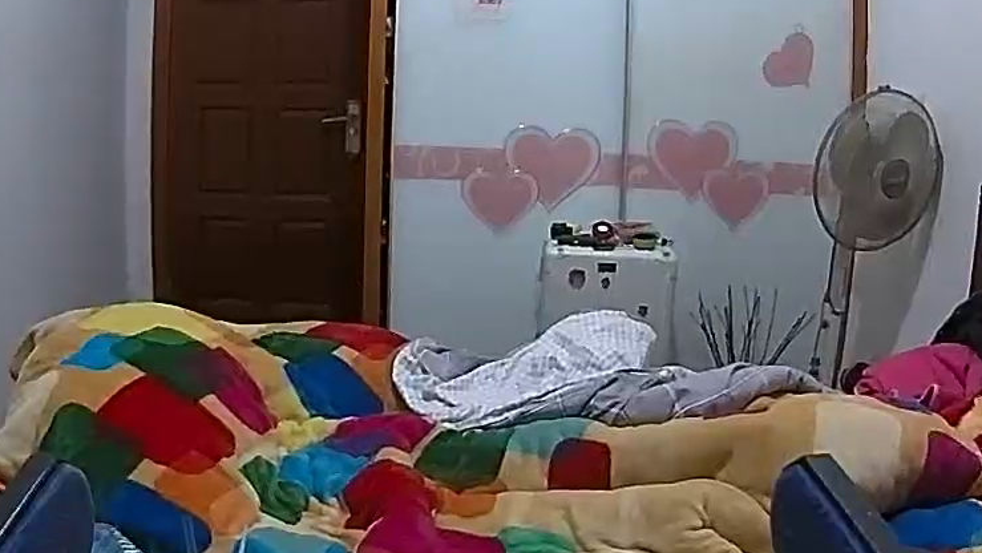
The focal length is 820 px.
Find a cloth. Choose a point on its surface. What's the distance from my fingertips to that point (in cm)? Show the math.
Where the fingertips would meet: pixel (431, 444), depth ≈ 13.1 cm
Cloth: pixel (493, 391), depth ≈ 128.4 cm
Ahead = object depth − fingertip depth = 128.4 − 13.1 = 115.3 cm
Right of the fingertips ≈ 9.6 cm
Down from the fingertips ≈ 22.1 cm
Straight-line distance = √(ahead² + right² + down²) = √(115.3² + 9.6² + 22.1²) = 117.8 cm
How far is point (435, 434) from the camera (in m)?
1.14
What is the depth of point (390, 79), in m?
2.40
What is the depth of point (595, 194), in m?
2.43
